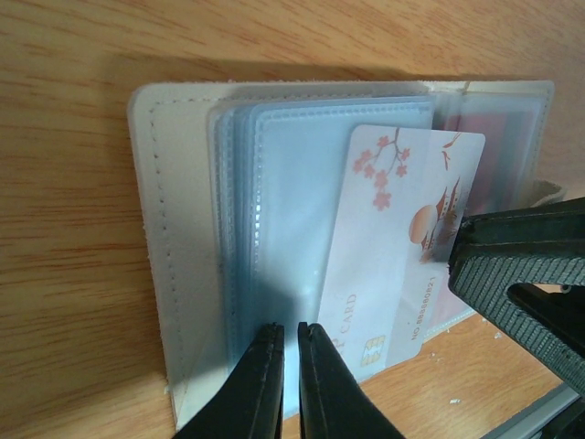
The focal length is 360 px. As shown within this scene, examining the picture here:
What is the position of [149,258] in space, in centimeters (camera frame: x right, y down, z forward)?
(-3.1, 0.9, 7.8)

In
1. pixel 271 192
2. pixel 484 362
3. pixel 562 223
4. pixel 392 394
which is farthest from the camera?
pixel 484 362

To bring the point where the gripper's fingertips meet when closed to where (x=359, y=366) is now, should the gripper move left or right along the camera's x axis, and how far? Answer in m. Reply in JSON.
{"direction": "right", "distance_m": 0.023}

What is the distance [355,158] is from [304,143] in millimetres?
15

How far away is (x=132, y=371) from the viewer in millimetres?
85

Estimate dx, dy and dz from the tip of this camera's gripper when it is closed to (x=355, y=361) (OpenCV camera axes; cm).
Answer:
(2.1, 1.5, 2.4)

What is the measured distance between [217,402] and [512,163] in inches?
5.64

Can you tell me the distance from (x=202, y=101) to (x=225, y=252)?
3.3 cm

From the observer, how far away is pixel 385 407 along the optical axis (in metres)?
0.161

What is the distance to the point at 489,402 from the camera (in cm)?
24.0

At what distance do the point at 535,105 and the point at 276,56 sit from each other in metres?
0.119

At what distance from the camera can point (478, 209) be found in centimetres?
14.0

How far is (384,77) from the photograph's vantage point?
97mm

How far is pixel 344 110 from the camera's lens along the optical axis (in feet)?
0.269

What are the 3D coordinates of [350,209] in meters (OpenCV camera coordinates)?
(0.016, -0.002, 0.092)

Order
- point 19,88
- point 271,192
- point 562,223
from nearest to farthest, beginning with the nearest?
point 19,88
point 271,192
point 562,223

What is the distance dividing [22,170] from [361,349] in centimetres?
10.5

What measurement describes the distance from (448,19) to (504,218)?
0.213 feet

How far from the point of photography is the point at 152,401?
91 mm

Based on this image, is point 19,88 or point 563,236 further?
point 563,236

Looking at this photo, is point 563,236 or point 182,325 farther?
point 563,236

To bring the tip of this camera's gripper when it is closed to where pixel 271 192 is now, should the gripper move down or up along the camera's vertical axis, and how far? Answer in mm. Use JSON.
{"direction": "up", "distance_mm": 39}

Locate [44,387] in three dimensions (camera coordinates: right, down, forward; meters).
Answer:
(-0.052, 0.036, 0.075)

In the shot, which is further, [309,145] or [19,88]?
[309,145]

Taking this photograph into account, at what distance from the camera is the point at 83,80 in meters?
0.061

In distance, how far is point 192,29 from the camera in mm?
68

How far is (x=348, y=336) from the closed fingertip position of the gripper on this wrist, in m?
0.024
